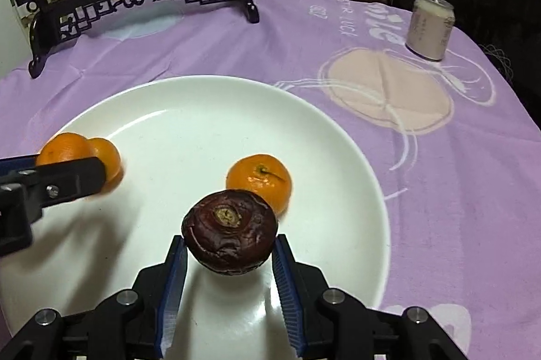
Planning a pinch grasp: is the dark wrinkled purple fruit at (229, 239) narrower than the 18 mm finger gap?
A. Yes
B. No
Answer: B
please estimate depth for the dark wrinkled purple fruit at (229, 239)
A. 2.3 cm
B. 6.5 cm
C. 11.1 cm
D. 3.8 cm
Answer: C
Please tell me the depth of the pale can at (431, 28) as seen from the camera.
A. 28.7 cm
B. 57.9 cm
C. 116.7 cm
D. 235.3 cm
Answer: A
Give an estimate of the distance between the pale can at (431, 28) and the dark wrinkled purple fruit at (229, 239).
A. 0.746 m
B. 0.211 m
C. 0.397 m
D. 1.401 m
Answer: C
